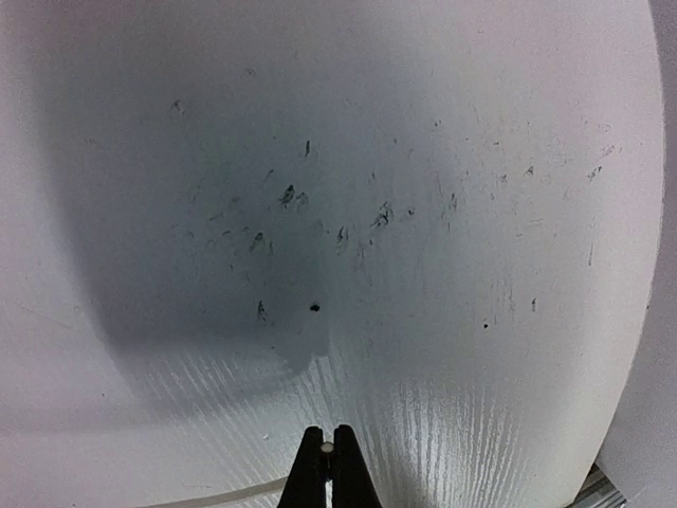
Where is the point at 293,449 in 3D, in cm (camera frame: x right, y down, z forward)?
(-1.4, 7.4, 12.5)

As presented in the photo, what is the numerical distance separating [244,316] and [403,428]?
78mm

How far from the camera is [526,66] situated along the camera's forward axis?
0.088m

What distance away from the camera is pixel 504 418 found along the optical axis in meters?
0.140

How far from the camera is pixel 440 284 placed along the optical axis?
0.108 metres

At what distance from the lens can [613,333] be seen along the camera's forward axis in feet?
0.444

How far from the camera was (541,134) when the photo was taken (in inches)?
3.78

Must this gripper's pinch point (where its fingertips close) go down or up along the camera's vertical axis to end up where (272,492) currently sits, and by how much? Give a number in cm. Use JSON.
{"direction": "down", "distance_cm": 5.3}

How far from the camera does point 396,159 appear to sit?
3.66 inches

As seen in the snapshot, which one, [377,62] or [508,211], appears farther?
[508,211]

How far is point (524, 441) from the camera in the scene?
0.152m

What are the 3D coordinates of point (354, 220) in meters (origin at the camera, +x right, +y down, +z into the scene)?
(0.006, -0.009, 0.097)

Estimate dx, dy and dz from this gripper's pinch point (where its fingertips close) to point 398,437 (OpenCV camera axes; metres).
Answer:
(0.025, 0.022, 0.038)

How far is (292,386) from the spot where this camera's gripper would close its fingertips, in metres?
0.026

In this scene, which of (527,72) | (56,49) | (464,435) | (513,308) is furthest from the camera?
(464,435)

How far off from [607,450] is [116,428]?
0.998ft

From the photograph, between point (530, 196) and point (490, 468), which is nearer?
point (530, 196)

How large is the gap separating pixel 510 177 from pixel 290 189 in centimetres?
6.5

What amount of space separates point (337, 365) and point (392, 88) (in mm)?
84

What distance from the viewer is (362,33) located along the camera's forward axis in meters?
0.080

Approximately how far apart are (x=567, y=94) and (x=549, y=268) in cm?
6.0

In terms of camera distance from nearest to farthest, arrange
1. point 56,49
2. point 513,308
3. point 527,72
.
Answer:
point 56,49 < point 527,72 < point 513,308

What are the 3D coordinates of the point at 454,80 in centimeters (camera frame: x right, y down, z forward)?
(3.3, -4.7, 8.7)

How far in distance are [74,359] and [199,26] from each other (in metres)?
0.109

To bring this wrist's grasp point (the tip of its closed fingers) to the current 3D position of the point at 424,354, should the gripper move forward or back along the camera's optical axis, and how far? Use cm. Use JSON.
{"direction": "forward", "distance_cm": 2.3}

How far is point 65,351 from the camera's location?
0.320 feet
